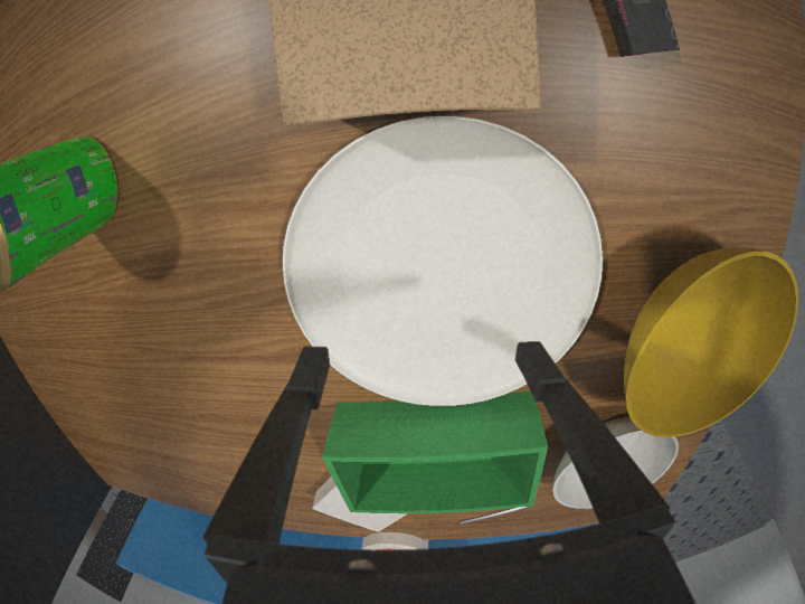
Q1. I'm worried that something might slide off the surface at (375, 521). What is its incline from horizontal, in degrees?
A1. 0

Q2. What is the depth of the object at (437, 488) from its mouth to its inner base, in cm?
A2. 5

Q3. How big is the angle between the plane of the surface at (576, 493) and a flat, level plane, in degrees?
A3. 65

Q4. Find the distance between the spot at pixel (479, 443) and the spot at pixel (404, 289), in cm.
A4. 12

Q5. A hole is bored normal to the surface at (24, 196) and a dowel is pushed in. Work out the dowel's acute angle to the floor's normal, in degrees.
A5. 90

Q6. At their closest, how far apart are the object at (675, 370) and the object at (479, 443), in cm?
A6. 6

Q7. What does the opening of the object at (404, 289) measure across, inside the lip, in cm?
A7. 19

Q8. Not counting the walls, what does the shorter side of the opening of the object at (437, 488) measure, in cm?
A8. 7

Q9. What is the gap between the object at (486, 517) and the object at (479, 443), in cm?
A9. 10

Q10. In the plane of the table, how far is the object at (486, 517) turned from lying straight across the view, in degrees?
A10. 30

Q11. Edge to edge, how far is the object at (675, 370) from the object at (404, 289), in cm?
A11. 3

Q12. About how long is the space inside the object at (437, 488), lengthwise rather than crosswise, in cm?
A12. 15

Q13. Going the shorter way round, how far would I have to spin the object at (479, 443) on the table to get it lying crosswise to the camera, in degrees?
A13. 8

